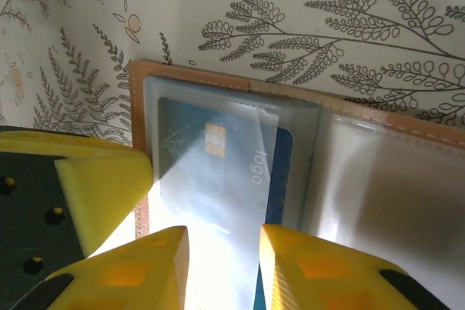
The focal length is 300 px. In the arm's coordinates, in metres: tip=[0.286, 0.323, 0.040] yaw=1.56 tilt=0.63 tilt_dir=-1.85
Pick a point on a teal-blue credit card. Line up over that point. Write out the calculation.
Teal-blue credit card: at (276, 164)
Spot straight below the gripper: (245, 220)
Error right in the image ≈ 0.011 m
Error up in the image ≈ 0.024 m
Image right, in the arm's axes = (cos(yaw), sin(yaw)) = (cos(1.56), sin(1.56)) = (0.011, 1.000)
Image up, in the arm's axes = (-sin(yaw), cos(yaw)) = (-1.000, 0.011)
Move = error right × image right + error up × image up = 0.011 × (0.011, 1.000) + 0.024 × (-1.000, 0.011) = (-0.024, 0.011) m
Target = tip + move = (0.286, 0.323) + (-0.024, 0.011) = (0.262, 0.334) m
Length of the move = √((-0.024)² + 0.011²) = 0.026 m
Lined up to begin with (within 0.02 m)? 0.026 ≥ 0.02, so no
